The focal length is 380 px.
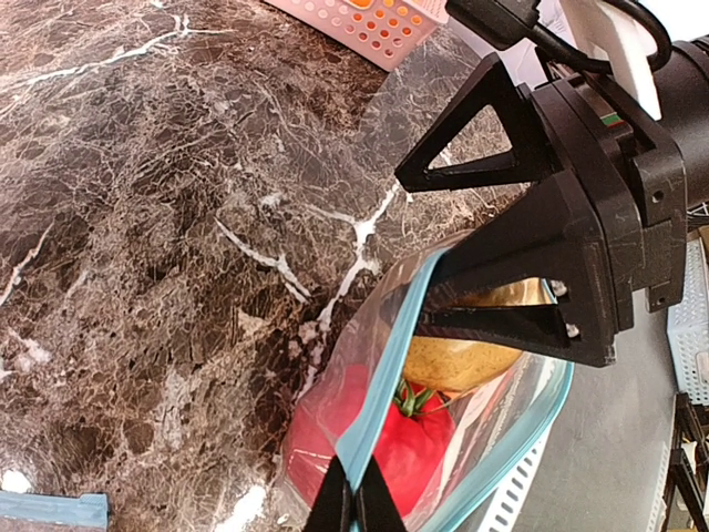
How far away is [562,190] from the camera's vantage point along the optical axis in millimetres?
76

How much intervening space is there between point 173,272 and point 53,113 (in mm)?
137

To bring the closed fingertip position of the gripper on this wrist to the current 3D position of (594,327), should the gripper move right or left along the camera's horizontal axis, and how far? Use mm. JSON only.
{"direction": "right", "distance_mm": 65}

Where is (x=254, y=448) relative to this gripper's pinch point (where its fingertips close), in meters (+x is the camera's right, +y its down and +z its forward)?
(-0.049, 0.039, 0.084)

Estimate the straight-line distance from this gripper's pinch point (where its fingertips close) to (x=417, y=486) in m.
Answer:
0.053

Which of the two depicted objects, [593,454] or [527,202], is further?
[593,454]

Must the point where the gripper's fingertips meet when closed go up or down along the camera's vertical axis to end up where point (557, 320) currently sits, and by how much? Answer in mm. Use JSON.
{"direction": "up", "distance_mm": 37}

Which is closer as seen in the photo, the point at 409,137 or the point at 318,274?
the point at 318,274

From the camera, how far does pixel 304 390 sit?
0.661ft

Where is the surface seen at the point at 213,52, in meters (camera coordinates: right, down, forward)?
(-0.103, -0.168, 0.253)

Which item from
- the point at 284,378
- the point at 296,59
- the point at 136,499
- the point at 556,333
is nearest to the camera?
the point at 556,333

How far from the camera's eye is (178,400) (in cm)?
16.8

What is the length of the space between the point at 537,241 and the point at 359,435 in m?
0.060

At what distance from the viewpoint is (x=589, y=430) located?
30.8cm

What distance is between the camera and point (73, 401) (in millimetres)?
142

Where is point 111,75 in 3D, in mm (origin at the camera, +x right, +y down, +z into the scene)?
(-162, -132, 205)

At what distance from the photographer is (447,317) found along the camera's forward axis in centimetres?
12.3

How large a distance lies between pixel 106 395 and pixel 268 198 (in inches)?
5.82

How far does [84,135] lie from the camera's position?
185 millimetres

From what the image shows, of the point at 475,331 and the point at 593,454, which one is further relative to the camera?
the point at 593,454

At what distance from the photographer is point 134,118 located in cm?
20.5

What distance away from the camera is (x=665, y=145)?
65 millimetres

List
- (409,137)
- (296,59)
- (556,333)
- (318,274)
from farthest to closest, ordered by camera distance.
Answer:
(409,137)
(296,59)
(318,274)
(556,333)

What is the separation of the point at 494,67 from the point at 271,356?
17.9cm

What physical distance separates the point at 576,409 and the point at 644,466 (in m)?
0.225

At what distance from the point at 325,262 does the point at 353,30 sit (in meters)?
0.231

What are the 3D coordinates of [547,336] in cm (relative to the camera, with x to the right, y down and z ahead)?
(6.4, 2.2, 10.8)
